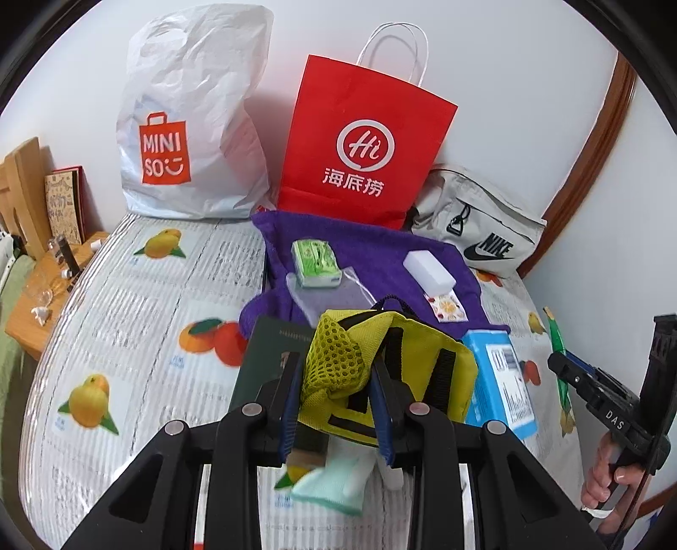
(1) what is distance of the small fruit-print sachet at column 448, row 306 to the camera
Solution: 0.378 m or so.
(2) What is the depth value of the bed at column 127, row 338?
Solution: About 0.218 m.
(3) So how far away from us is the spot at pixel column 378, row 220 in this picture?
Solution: 0.437 m, roughly.
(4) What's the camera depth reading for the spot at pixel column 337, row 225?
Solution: I'd say 0.397 m.
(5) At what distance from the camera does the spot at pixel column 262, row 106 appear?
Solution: 0.363 m or so.
